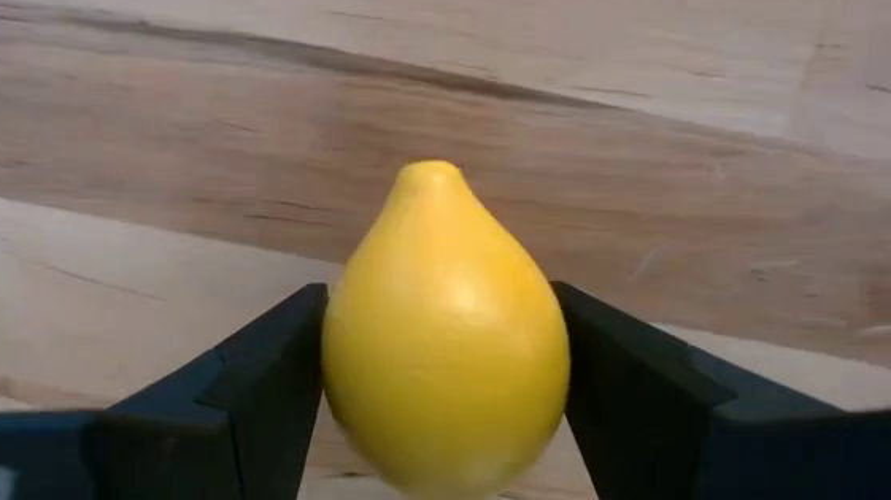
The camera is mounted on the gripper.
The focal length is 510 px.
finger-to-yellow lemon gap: 3.3 cm
